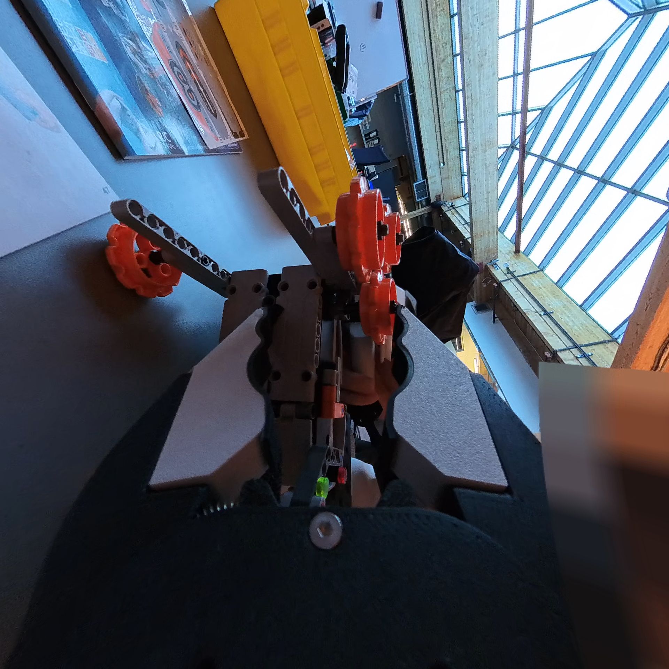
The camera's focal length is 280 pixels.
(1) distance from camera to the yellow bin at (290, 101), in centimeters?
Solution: I'd estimate 38.4 centimeters.
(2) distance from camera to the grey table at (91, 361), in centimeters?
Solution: I'd estimate 11.6 centimeters.
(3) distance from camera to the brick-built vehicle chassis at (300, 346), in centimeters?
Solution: I'd estimate 14.1 centimeters.
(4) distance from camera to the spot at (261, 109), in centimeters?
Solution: I'd estimate 39.4 centimeters.
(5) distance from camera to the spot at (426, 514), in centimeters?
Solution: I'd estimate 5.2 centimeters.
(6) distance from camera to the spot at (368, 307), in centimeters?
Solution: I'd estimate 13.6 centimeters.
